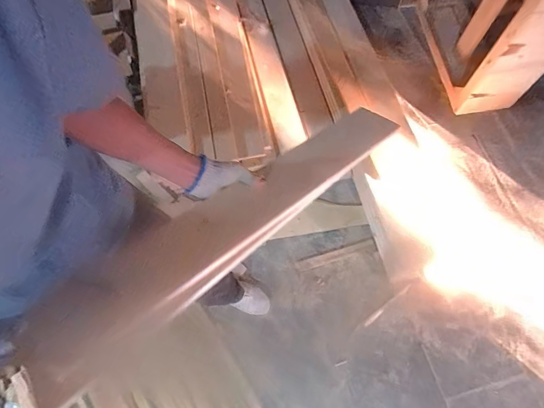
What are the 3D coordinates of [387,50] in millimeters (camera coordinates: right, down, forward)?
(688, -913, 1957)

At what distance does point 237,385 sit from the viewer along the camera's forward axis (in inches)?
44.93

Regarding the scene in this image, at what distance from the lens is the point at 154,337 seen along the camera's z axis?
114.0 centimetres

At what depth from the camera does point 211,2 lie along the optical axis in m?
1.768

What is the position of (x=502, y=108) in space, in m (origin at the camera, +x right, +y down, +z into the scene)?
(1.033, -0.431, 1.477)

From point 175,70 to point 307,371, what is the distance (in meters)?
1.395

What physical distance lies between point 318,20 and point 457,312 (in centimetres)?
147.2

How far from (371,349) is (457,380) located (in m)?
0.298

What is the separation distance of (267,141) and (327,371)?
0.919 metres

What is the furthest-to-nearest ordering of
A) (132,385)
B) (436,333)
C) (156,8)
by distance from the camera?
(156,8) > (436,333) > (132,385)

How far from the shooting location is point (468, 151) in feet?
4.745

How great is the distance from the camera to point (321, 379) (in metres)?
1.151

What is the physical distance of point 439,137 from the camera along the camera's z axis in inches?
59.62

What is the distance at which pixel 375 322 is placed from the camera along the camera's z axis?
1209 millimetres

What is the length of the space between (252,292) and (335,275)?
33.1cm

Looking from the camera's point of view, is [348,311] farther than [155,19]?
No

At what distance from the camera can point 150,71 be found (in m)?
1.541

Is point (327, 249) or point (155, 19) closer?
point (327, 249)

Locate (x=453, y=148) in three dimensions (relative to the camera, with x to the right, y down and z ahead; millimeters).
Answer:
(815, -252, 1479)

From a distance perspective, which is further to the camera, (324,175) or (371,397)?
(371,397)

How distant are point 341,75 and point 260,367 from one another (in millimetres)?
1315

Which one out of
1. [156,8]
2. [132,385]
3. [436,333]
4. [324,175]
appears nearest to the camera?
[324,175]

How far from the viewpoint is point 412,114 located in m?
1.582
